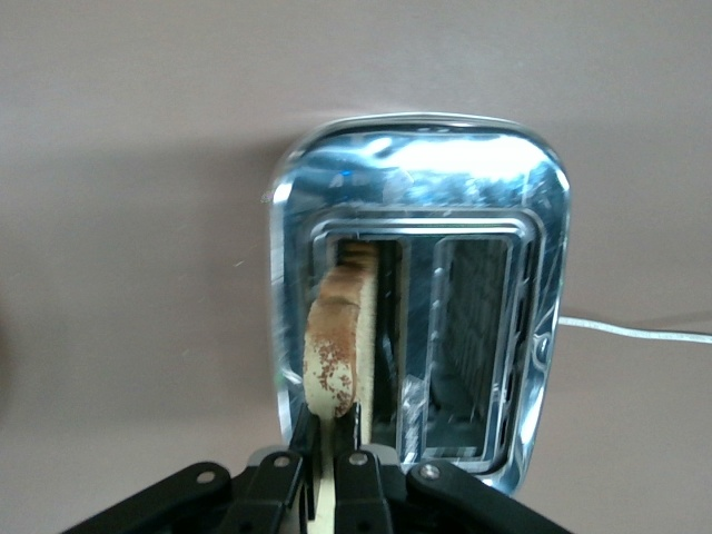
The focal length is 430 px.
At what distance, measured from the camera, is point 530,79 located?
0.35 m

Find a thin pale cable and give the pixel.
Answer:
(634, 330)

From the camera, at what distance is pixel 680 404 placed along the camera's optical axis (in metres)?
0.46

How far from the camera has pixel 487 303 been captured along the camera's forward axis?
243 mm

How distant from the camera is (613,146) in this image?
14.62 inches

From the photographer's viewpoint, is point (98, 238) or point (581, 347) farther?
point (581, 347)

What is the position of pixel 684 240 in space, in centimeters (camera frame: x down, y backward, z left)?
(-2.6, -40.1, -30.7)

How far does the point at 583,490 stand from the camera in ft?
1.64

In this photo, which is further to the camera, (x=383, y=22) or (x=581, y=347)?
(x=581, y=347)

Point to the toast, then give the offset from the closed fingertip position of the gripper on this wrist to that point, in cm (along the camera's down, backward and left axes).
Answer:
(337, 339), offset (-3.6, 1.8, -0.4)

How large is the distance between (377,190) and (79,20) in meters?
0.30

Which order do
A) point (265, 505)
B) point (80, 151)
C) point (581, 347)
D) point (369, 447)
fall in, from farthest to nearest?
1. point (581, 347)
2. point (80, 151)
3. point (369, 447)
4. point (265, 505)

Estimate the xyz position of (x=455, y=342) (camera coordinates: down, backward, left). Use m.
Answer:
(0.050, -0.294, -0.066)

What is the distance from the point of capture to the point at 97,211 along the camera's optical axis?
0.38 meters

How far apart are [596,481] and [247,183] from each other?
1.664ft

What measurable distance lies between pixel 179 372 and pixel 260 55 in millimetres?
309

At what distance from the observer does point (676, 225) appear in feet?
1.30

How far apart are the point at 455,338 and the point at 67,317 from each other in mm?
367

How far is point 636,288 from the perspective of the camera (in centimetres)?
41.6
